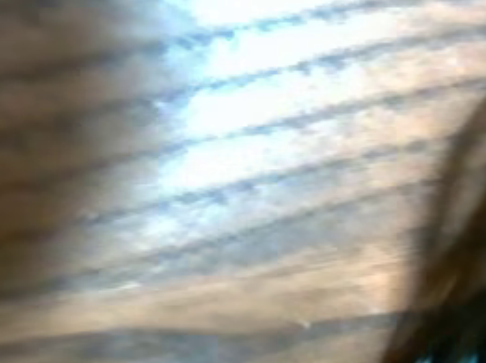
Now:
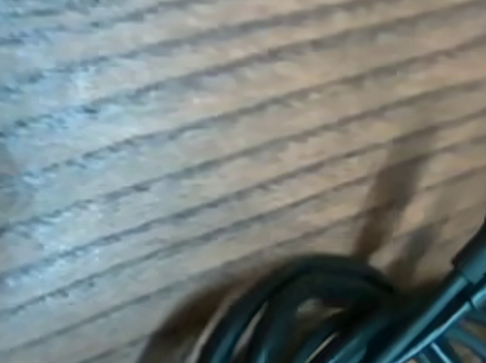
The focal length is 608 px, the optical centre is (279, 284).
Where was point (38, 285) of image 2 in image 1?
[290, 44]
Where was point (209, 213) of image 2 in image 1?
out of view
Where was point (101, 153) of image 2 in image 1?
out of view
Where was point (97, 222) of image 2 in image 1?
out of view
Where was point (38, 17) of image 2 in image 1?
out of view
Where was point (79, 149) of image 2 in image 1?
out of view
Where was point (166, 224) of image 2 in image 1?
out of view
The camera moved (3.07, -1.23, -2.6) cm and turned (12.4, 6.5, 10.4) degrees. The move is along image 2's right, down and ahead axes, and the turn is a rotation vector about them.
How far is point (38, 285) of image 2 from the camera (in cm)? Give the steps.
Same point in image 1: (290, 44)
Lens distortion: small
Corrected for the turn = (290, 44) rotated by (-12.4, -6.5, -10.4) degrees = (192, 192)
Shift in x = 192 - 38 = 154 px
Pixels from centre = 192 - 279 = -87 px
Depth = (focal length * move right - pixels from centre * move ahead) / shift = (608 * 3.07 - (-87) * (-2.6)) / 154 = (1866.56 - 226.2) / 154 = 1640.36 / 154 = 10.7 cm
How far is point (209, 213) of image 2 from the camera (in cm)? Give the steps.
Same point in image 1: out of view, so can't triangulate
Depth ~ 12.0 cm
